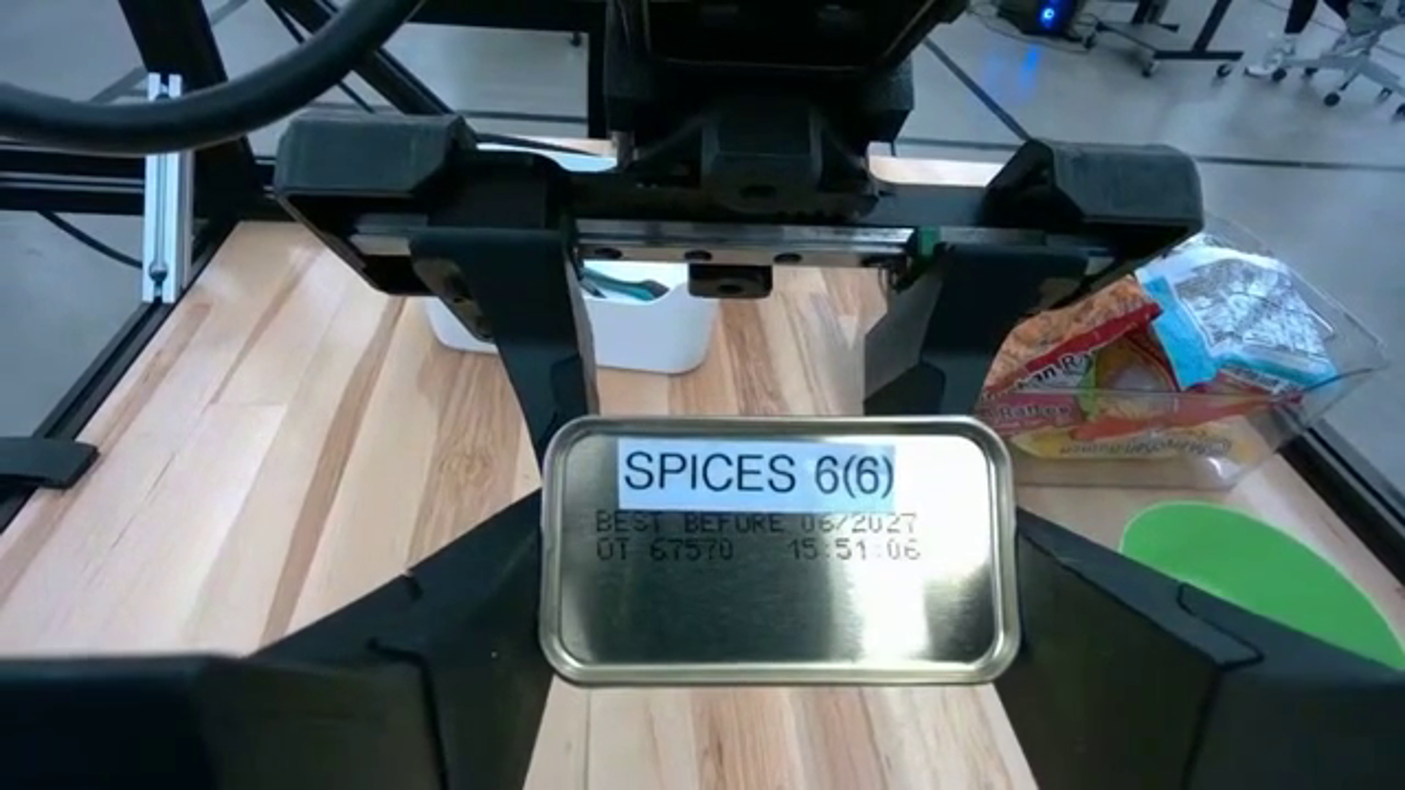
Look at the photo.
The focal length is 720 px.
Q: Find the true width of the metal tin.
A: approx. 3.2 centimetres
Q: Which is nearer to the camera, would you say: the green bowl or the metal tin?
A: the metal tin
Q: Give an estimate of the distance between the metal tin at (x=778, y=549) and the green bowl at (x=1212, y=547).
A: approx. 37.6 centimetres
